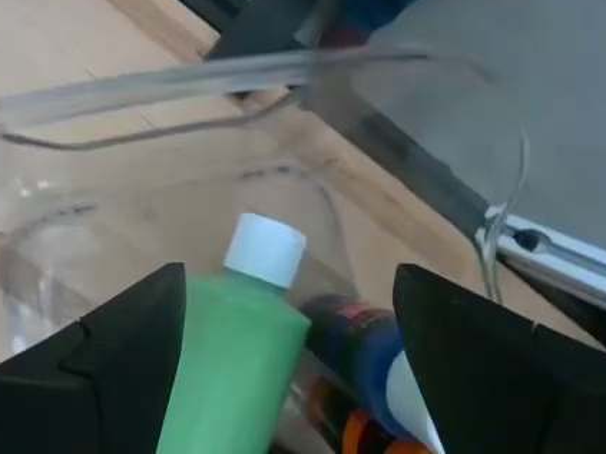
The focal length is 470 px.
Query: How far to the side of the end effector does the blue bottle at <358, 347> lie (inches)? A rough figure will do. Number only. Positive means right.
Result: +1
Query: Gripper needs to go left or right to reach the large green bottle at <234, 361>?
Result: left
Query: Up or down, and how much, to bring the fingers in line with the large green bottle at <234, 361> in the wrist camera picture (inches)? A rough figure will do. Number only. Count down as positive.
Result: +2
Query: What depth would a depth sensor at the camera report for the large green bottle at <234, 361> (inches)? A rough figure will do. Number only.
Result: 6
Query: Question for the scene: gripper goes 0.6 inches ahead in its facing direction — is the blue bottle at <358, 347> still beyond it? (Y/N)
Result: Y
